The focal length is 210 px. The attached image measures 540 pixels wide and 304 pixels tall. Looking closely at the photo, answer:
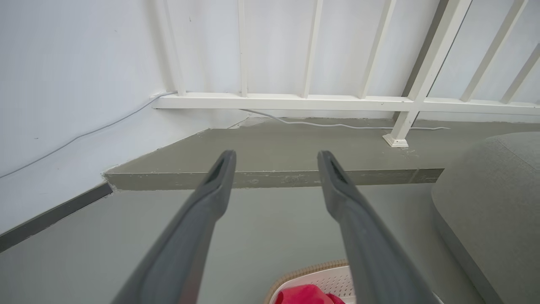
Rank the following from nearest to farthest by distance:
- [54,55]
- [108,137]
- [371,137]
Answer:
[54,55], [108,137], [371,137]

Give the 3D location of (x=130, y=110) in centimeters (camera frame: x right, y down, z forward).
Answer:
(-39.1, -9.7, 57.4)

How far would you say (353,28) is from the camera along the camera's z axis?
76.5 cm

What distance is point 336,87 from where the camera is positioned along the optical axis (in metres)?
0.91

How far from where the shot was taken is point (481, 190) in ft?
1.33

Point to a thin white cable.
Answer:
(337,124)

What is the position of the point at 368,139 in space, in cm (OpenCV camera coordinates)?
(39.5, -2.2, 80.8)

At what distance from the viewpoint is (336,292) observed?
0.42 metres

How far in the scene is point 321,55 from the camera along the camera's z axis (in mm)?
816

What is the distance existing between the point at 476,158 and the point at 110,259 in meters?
0.88

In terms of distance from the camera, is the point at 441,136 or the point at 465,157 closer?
the point at 465,157

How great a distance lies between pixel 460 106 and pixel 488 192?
0.45m

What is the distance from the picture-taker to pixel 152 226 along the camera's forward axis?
1.827 ft

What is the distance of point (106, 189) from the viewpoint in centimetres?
62.1

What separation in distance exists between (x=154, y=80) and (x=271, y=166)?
0.43 m

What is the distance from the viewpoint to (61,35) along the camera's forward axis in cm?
40.0

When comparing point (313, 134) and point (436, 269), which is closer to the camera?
point (436, 269)

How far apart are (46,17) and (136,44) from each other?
0.17 metres
